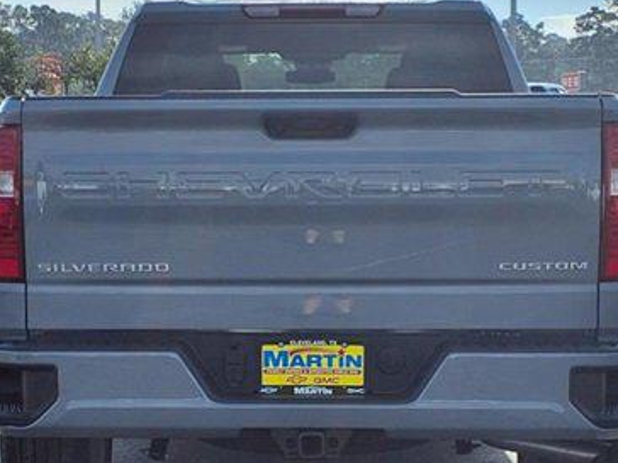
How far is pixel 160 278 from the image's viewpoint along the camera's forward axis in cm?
457

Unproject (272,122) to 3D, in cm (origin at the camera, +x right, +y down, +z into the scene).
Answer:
(-12, -35, 456)

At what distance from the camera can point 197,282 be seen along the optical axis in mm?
4577

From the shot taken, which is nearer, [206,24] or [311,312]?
[311,312]

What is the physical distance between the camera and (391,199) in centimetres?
452

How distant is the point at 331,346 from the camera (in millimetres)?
4621

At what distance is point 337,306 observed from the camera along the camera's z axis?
15.0 feet

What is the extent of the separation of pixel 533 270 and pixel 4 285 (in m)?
1.72

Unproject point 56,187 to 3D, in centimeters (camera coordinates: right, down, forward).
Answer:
(-81, -14, 454)

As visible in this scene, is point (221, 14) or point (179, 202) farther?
point (221, 14)

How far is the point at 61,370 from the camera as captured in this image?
4585 mm

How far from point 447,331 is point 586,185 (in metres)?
0.64

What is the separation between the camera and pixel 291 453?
4.81 m

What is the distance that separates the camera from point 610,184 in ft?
14.9

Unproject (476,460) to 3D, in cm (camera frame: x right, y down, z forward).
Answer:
(82, 112, 693)

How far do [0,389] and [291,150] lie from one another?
4.08 feet

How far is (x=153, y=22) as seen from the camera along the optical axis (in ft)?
21.7

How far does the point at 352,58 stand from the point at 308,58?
21 centimetres

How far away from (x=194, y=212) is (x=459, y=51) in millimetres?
2537

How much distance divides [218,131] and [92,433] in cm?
108

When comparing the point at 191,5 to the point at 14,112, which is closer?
the point at 14,112
